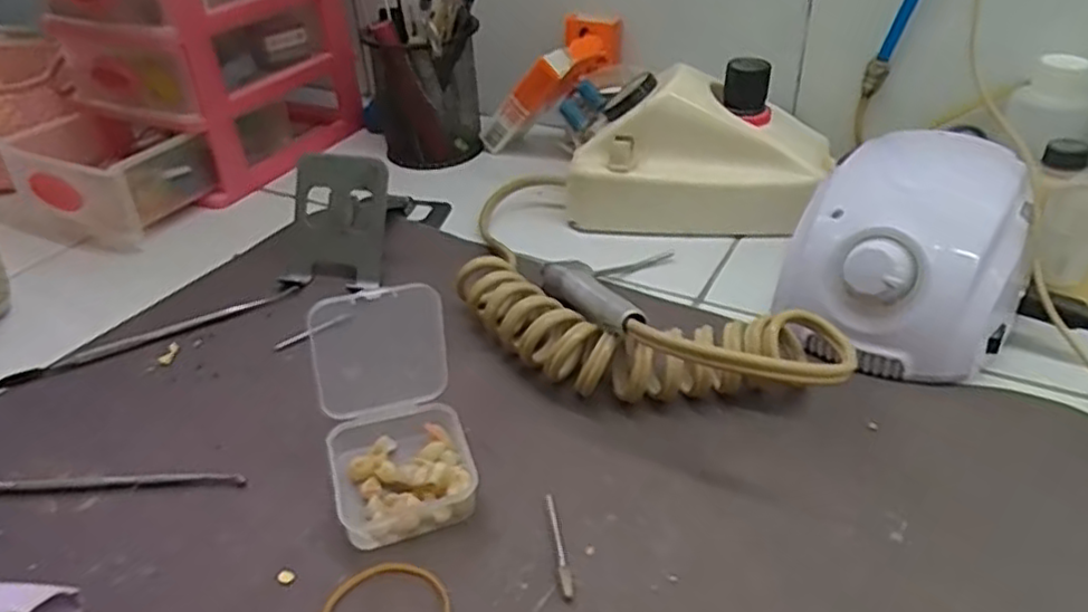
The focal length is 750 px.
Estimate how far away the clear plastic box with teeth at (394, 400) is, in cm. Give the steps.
Edges: (364, 290), (414, 537)
Actual size: about 10.3 cm
Size in pixels = sqrt((414 - 364)^2 + (537 - 290)^2) = 252 px
Depth = focal length * actual size / size in pixels = 750 * 10.3 / 252 = 30.7 cm
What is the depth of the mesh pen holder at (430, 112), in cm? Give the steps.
Edges: (422, 47), (422, 170)
Actual size: about 9.8 cm
Size in pixels = 170 - 47 = 123 px
Depth = focal length * actual size / size in pixels = 750 * 9.8 / 123 = 59.8 cm
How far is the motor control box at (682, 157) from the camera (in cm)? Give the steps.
Edges: (568, 164), (833, 164)
Actual size: about 17.1 cm
Size in pixels = 833 - 568 = 265 px
Depth = focal length * actual size / size in pixels = 750 * 17.1 / 265 = 48.4 cm
